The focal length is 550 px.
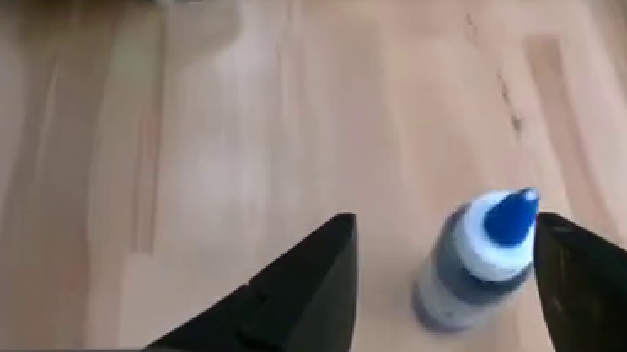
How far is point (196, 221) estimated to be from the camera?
0.904ft

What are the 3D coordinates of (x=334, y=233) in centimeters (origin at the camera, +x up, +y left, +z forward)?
(-1.0, -0.4, 9.6)

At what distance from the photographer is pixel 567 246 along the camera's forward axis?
83 millimetres

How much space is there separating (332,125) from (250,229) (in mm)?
72

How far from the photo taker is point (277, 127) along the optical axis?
298mm

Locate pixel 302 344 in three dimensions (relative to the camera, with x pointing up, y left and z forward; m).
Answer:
(-0.020, 0.001, 0.069)

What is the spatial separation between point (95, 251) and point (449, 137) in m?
0.18

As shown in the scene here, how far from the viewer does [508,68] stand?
315 millimetres

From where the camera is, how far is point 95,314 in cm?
25.7

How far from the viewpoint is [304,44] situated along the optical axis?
32.3 cm

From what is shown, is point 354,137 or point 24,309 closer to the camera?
point 24,309

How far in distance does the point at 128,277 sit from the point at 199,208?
43 millimetres

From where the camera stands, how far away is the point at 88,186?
0.28 metres

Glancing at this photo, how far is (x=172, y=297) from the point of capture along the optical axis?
0.26m

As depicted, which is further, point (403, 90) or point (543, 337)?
point (403, 90)

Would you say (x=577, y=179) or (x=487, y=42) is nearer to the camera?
(x=577, y=179)

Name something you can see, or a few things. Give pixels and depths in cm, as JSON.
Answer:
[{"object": "blue cap", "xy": [511, 219], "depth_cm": 16.3}]

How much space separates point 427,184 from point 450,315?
83mm
